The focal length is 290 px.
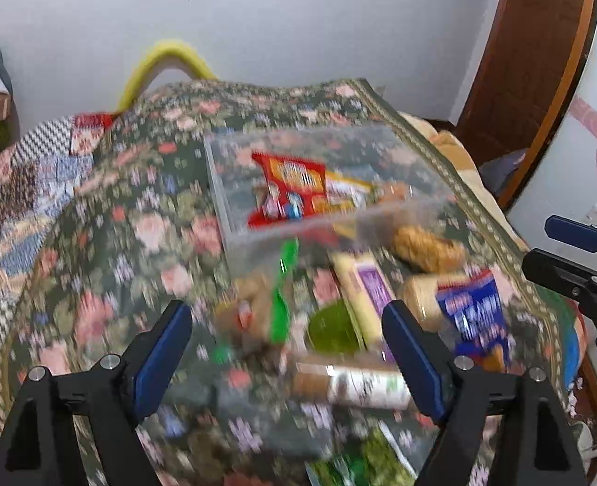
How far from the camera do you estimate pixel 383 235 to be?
29.3cm

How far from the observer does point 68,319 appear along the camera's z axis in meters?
0.220

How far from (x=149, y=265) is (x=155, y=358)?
224 millimetres

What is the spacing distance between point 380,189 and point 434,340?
23.4 centimetres

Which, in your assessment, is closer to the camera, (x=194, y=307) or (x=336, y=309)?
(x=336, y=309)

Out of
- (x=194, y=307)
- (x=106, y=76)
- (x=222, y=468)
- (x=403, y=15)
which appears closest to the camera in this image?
(x=222, y=468)

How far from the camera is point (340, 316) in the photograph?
209 millimetres

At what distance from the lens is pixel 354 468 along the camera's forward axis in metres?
0.146

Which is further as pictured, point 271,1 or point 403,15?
point 403,15

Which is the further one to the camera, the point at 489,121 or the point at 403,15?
the point at 489,121

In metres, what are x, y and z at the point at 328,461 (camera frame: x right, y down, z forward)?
(0.023, 0.156, 0.160)

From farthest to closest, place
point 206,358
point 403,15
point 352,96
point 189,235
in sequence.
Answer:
point 403,15 > point 352,96 > point 189,235 > point 206,358

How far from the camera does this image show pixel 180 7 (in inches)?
33.58

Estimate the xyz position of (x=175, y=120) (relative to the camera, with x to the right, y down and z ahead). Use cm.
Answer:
(-20.5, -20.2, 41.2)

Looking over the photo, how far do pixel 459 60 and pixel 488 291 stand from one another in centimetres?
219.4

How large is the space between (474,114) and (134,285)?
2.352m

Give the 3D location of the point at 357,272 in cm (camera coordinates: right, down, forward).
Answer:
(5.3, 2.6, 25.4)

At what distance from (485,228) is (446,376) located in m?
0.363

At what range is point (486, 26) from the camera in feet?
4.224

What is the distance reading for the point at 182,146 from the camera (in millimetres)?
369

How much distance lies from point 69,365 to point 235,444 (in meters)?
0.174

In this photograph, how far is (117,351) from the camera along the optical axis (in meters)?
0.202

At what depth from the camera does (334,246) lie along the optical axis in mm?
272
